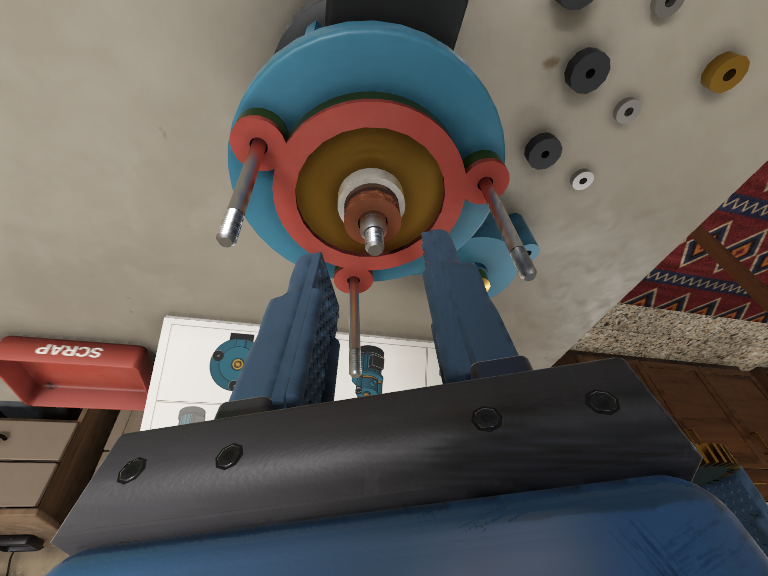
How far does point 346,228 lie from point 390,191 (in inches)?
1.02

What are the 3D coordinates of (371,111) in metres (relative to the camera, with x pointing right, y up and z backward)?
(-0.005, 0.071, -0.149)

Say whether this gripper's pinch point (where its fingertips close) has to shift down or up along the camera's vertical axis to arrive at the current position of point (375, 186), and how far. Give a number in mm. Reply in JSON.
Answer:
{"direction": "up", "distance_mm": 38}

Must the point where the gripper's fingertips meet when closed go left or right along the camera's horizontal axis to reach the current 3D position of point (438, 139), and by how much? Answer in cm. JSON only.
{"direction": "right", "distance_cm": 2.6}

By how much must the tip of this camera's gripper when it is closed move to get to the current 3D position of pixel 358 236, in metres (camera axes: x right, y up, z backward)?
(-0.009, 0.017, -0.020)

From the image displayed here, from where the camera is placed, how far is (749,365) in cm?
235.9

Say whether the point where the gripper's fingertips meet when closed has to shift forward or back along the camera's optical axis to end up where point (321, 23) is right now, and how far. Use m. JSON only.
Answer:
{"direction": "forward", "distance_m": 0.063}

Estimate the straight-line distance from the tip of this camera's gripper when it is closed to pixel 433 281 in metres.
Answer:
0.043

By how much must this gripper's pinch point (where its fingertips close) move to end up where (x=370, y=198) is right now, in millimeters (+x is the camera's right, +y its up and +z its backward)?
(-3, 31, -6)

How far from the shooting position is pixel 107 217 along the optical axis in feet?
1.127

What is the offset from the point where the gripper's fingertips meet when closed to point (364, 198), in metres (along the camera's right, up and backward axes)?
(-0.006, 0.032, -0.006)

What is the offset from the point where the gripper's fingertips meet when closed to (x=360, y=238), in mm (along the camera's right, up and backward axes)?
(-8, 16, -21)

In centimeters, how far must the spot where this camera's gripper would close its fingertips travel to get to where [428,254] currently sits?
3.1

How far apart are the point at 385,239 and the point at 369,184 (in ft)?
0.086

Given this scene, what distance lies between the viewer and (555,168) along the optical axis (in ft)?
1.112

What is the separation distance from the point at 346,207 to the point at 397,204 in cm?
2.3

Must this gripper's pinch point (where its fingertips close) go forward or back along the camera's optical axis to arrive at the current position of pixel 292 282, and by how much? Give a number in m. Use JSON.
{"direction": "back", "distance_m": 0.023}

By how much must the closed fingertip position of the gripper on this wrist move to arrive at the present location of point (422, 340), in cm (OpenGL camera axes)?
(5.6, -8.0, -36.6)

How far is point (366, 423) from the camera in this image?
6.3 centimetres

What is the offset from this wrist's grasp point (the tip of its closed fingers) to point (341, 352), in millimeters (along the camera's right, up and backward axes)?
(-53, -90, -330)
